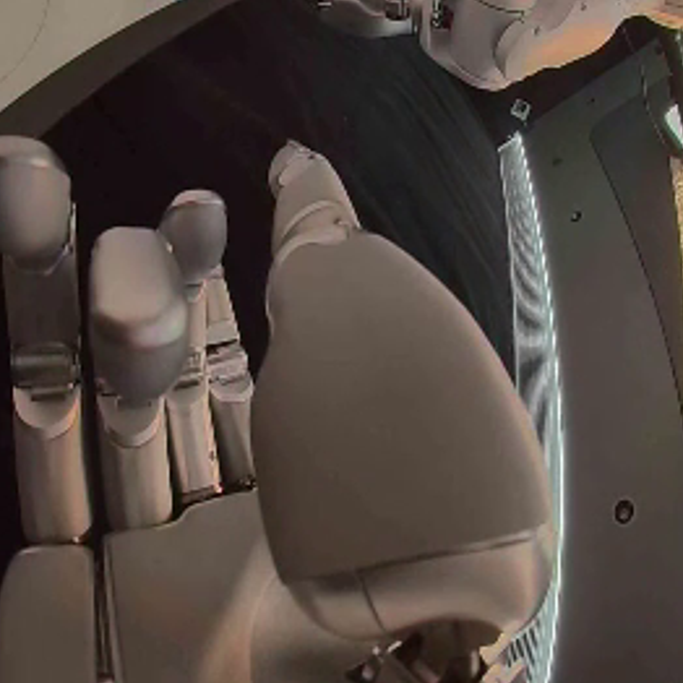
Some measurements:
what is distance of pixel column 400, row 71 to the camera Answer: ~1.51 metres
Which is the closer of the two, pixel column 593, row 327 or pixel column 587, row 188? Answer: pixel column 593, row 327
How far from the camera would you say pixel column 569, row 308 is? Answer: ~1.46 metres
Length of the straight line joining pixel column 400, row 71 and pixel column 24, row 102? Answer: ~1.73 metres
